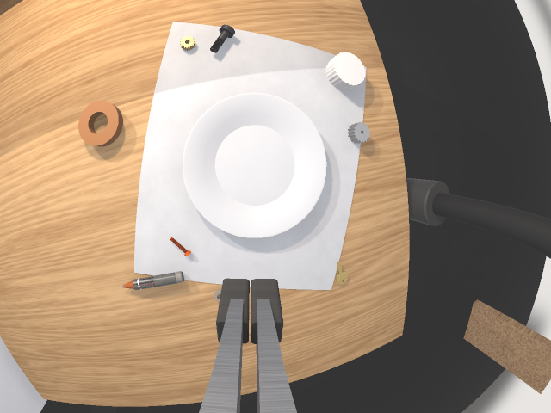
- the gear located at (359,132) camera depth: 36.0 centimeters.
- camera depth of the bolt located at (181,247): 33.1 centimeters.
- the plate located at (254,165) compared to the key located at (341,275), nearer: The plate.
